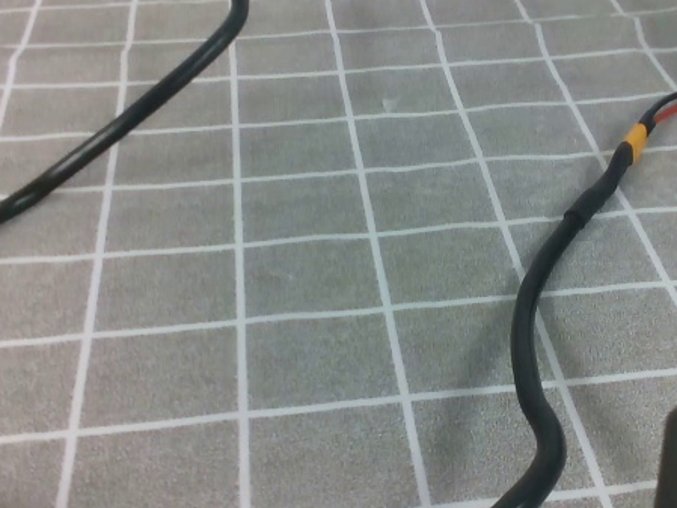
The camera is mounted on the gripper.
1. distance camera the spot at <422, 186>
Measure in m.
It's roughly 0.348 meters from the lens.
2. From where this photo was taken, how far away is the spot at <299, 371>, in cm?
About 28.3 centimeters from the camera.
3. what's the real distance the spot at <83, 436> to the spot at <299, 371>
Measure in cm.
Estimated: 6.5 centimeters.
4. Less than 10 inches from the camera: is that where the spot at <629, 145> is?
nope
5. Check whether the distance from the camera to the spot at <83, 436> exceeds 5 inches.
yep
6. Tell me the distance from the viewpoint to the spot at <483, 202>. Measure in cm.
The depth is 33.7 centimeters.
